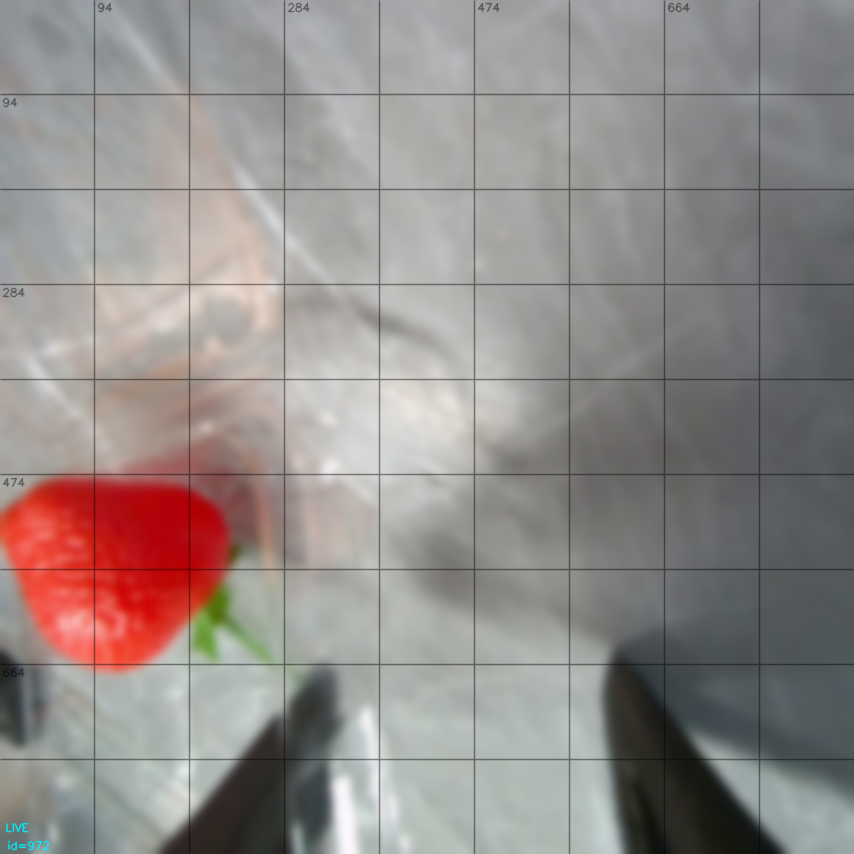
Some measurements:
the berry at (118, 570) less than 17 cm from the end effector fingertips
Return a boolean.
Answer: True
